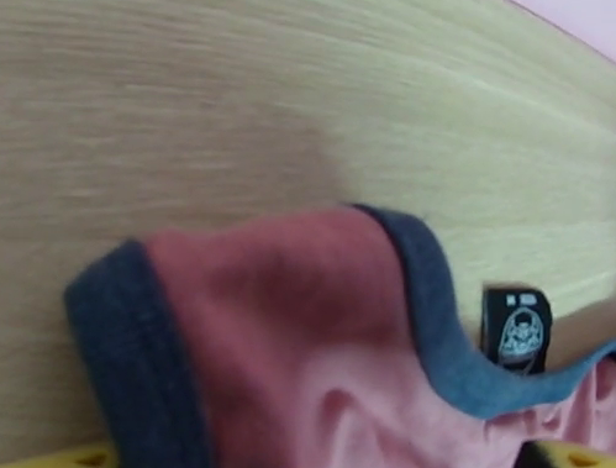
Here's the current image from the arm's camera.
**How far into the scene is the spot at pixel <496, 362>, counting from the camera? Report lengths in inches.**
6 in

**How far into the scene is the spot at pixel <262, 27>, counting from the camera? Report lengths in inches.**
5 in

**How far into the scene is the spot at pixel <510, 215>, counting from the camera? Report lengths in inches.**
7 in

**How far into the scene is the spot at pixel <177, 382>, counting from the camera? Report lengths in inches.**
3 in

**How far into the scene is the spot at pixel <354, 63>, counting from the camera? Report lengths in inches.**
5 in

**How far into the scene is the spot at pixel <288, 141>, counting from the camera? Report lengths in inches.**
5 in

